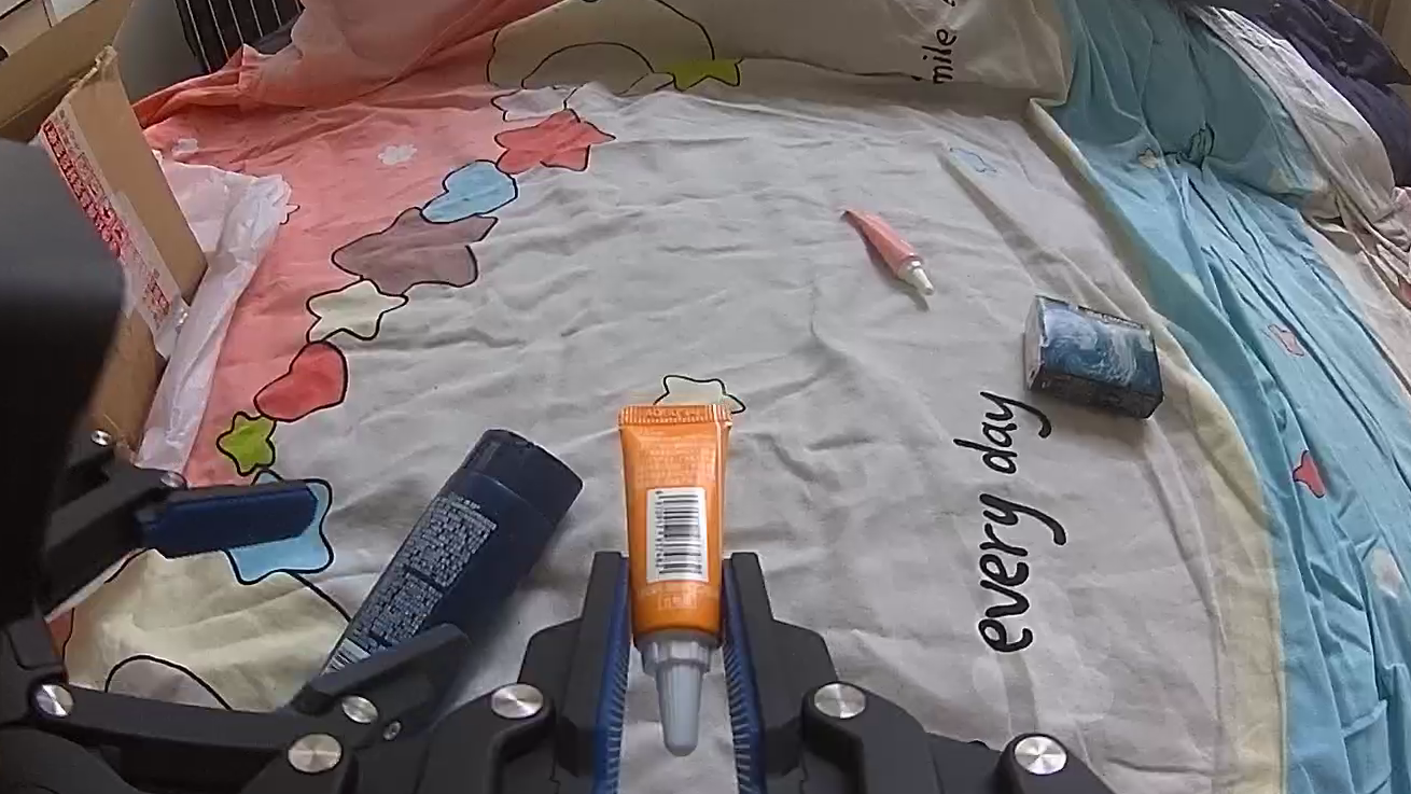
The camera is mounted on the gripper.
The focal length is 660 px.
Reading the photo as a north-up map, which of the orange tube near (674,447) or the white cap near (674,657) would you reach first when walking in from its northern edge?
The orange tube
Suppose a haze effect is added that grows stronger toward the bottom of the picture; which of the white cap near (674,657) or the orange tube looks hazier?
The white cap
